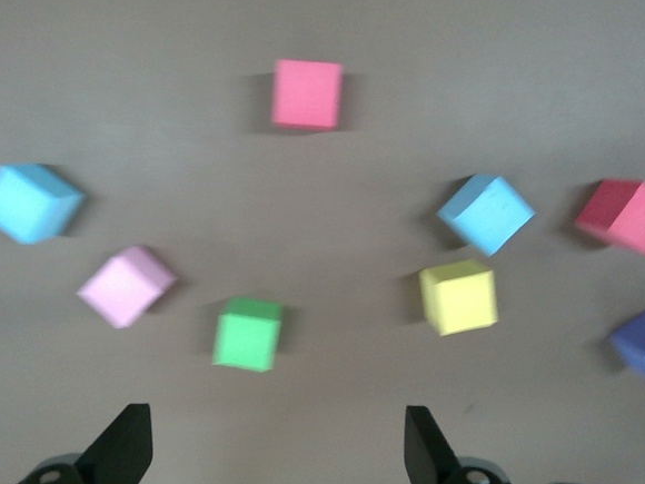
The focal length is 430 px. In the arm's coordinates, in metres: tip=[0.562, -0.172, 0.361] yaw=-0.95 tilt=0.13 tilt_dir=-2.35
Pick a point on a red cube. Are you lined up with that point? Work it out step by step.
Red cube: at (307, 87)
Where the gripper would land: (289, 254)
Offset right in the image ≈ 0.024 m
Offset up in the image ≈ 0.177 m
Image right, in the arm's axes = (cos(yaw), sin(yaw)) = (cos(-0.95), sin(-0.95)) = (0.582, -0.813)
Image up, in the arm's axes = (-sin(yaw), cos(yaw)) = (0.813, 0.582)
Move = offset right * image right + offset up * image up = 0.024 * (0.582, -0.813) + 0.177 * (0.813, 0.582) = (0.158, 0.084) m
Target = tip + move = (0.562, -0.172) + (0.158, 0.084) = (0.720, -0.088) m
Distance to move = sqrt(0.158^2 + 0.084^2) = 0.179 m
Lined up (within 0.02 m)? 0.179 >= 0.02, so no
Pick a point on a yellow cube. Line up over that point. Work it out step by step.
Yellow cube: at (458, 289)
Where the gripper would land: (289, 254)
Offset right in the image ≈ 0.186 m
Offset up in the image ≈ -0.034 m
Image right, in the arm's axes = (cos(yaw), sin(yaw)) = (cos(-0.95), sin(-0.95)) = (0.582, -0.813)
Image up, in the arm's axes = (-sin(yaw), cos(yaw)) = (0.813, 0.582)
Move = offset right * image right + offset up * image up = 0.186 * (0.582, -0.813) + (-0.034) * (0.813, 0.582) = (0.081, -0.171) m
Target = tip + move = (0.562, -0.172) + (0.081, -0.171) = (0.643, -0.343) m
Distance to move = sqrt(0.081^2 + (-0.171)^2) = 0.189 m
Lined up to begin with (within 0.02 m)? 0.189 >= 0.02, so no
